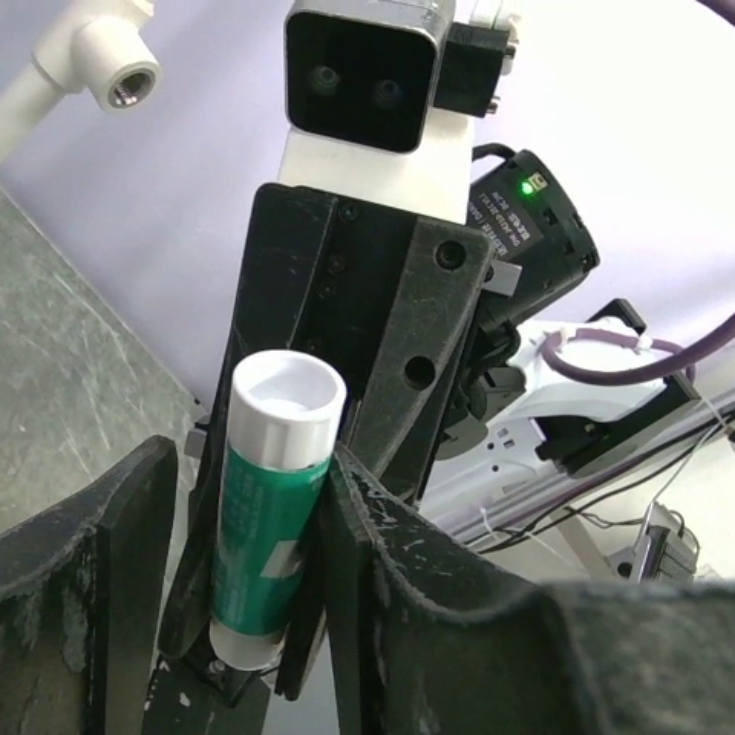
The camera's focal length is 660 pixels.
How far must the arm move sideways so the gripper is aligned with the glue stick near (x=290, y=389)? 9mm to the right
